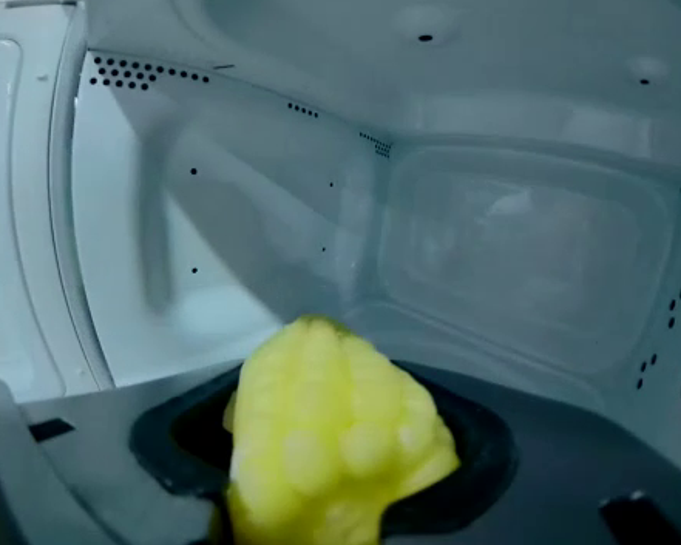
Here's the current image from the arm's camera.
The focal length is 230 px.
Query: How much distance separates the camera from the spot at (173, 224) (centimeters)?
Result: 10.6cm
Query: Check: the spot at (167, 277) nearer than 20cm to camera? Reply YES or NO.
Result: YES
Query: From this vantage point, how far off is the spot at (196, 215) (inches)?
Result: 4.6in
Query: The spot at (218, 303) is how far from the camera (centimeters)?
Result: 15.1cm
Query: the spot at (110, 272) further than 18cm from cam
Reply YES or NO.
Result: NO
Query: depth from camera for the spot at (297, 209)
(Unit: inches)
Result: 7.2in
